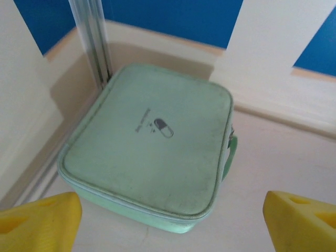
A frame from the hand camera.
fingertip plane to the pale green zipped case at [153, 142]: 20.0 cm.
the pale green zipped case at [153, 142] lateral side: Left.
